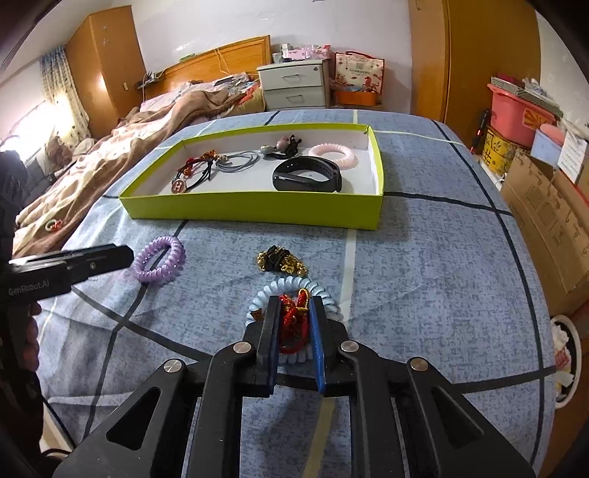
- Pick the farther one: the spot at pixel <236, 79> or the spot at pixel <270, 78>. Answer in JSON.
- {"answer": "spot at pixel <236, 79>"}
- The spot at pixel <480, 185> and the spot at pixel <240, 101>: distance, in m? Answer in JSON.
- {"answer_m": 1.283}
- Check which of the spot at pixel <365, 232> and the spot at pixel <231, 355> is farther from the camera. Answer in JSON.
- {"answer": "spot at pixel <365, 232>"}
- What's the camera depth reading for the spot at pixel <408, 310>, in m? Answer in JSON.
- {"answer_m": 0.118}
- Determine the distance from the spot at pixel <408, 310> to the spot at pixel <231, 355>. [m] Answer in JSON.
- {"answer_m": 0.102}
- Farther one, the spot at pixel <480, 185> or the spot at pixel <240, 101>? Answer in JSON.
- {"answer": "spot at pixel <240, 101>"}
